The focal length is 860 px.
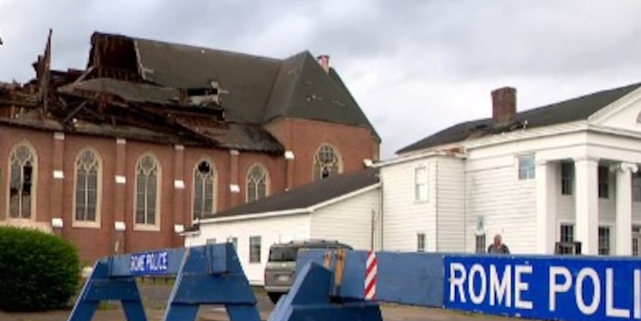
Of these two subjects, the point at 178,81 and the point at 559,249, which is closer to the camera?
the point at 559,249

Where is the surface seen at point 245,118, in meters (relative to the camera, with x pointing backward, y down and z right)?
(-57.67, -2.81, -5.10)

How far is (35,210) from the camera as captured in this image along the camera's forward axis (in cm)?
4519

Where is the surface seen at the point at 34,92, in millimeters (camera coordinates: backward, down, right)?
(-48866, -3927, -16560)

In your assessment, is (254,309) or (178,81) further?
(178,81)

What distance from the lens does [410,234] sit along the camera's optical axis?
33.6 metres

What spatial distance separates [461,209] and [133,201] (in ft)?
72.6

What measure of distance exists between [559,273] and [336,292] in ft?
4.04

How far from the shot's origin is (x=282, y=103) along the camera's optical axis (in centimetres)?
5714

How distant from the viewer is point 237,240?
125ft

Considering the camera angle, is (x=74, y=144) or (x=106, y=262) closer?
(x=106, y=262)

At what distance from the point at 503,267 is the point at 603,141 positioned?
96.5 ft

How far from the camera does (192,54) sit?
199 ft

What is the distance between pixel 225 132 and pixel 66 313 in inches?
1403

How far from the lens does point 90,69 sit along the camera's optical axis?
54708 mm

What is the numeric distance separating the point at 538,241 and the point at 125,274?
2527 cm

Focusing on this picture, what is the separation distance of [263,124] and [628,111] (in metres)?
29.9

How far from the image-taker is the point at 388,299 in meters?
4.31

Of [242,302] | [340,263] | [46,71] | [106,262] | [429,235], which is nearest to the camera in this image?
[340,263]

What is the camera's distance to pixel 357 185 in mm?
36200

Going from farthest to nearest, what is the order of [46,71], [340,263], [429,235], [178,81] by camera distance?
[178,81]
[46,71]
[429,235]
[340,263]

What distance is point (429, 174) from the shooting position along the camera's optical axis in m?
33.2

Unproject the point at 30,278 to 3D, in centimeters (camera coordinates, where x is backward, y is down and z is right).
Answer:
(-1846, 259, -636)
